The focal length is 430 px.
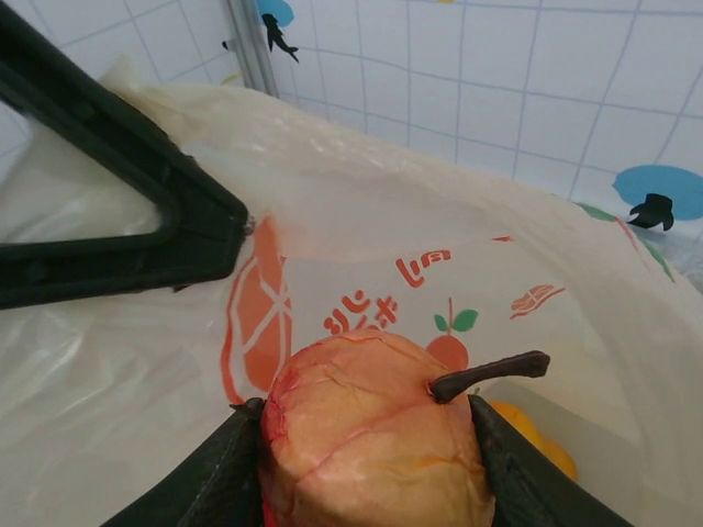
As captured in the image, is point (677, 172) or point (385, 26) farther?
point (385, 26)

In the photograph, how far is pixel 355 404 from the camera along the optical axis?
0.266ft

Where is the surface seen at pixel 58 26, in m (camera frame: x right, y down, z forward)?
(-0.325, -0.260, 0.465)

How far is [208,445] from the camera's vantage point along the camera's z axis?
0.232 ft

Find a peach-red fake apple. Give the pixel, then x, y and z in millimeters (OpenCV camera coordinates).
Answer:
(374,428), at (3, 30, 78)

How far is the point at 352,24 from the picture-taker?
1.759 feet

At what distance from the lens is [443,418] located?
84 mm

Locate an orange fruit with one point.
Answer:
(533,434)

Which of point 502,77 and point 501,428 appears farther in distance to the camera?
point 502,77

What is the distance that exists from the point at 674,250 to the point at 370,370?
1.516 feet

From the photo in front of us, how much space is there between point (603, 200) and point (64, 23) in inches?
24.83

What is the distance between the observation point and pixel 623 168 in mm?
446

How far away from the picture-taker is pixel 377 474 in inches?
2.87

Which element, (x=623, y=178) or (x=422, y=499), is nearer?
(x=422, y=499)

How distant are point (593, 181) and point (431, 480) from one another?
0.491 metres

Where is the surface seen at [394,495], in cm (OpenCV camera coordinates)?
(0.7, 3.9, 7.2)

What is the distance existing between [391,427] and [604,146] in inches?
18.50

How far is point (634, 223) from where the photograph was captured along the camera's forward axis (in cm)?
47.3

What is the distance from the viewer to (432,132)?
22.34 inches
